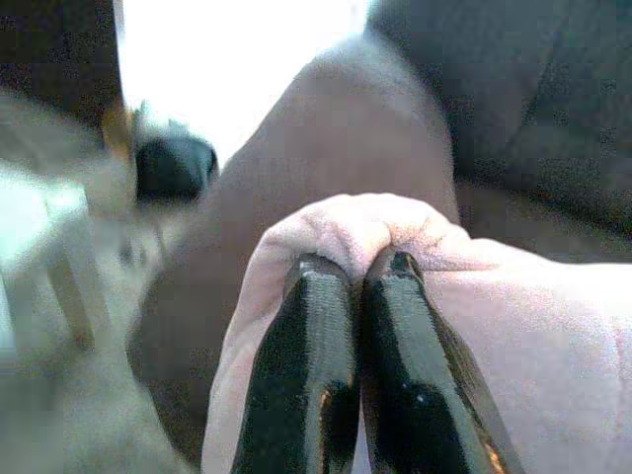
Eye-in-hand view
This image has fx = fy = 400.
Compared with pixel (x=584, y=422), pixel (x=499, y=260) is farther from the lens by 2 cm.
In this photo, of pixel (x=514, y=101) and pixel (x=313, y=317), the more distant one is pixel (x=514, y=101).
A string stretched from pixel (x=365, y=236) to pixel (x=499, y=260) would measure 5 cm.
